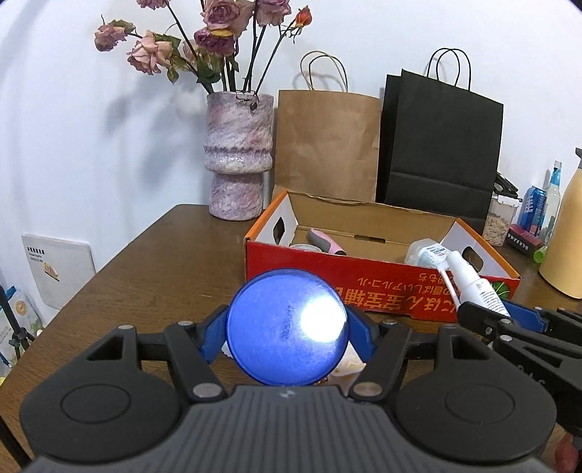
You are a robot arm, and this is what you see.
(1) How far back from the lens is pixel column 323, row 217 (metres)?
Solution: 0.475 metres.
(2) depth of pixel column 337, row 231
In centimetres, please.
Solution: 48.1 centimetres.
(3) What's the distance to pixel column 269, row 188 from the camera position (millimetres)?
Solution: 582 millimetres, roughly.
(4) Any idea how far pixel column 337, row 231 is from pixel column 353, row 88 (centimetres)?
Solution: I'd say 30.3 centimetres.
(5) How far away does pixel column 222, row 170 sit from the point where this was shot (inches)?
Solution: Roughly 17.8 inches from the viewpoint.
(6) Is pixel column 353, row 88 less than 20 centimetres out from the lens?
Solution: No.
